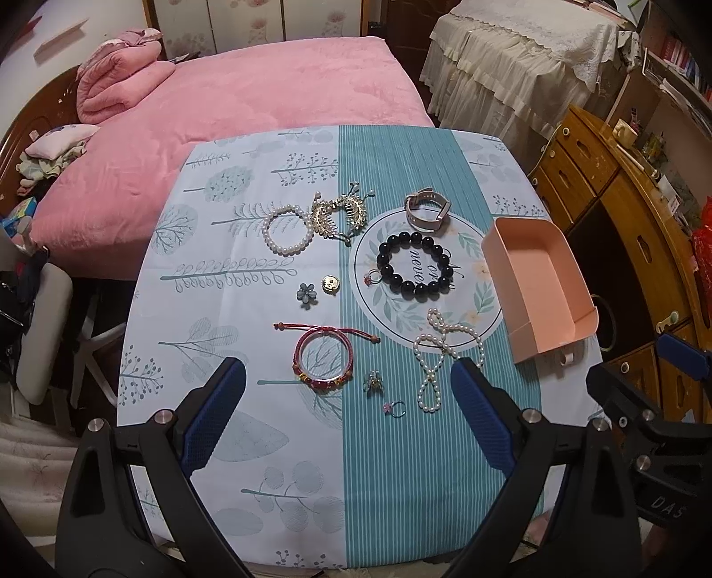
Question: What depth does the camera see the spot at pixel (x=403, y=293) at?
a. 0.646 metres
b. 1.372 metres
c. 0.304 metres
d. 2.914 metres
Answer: c. 0.304 metres

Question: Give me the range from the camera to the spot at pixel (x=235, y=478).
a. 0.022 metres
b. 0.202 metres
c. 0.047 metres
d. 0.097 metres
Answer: b. 0.202 metres

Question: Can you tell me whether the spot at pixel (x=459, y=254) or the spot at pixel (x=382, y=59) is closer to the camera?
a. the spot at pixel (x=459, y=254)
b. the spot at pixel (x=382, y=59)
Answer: a. the spot at pixel (x=459, y=254)

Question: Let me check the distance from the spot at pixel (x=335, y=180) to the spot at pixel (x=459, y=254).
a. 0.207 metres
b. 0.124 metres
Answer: a. 0.207 metres

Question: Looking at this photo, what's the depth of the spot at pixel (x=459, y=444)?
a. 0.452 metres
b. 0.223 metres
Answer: b. 0.223 metres

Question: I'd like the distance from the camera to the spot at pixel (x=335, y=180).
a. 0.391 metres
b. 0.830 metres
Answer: a. 0.391 metres

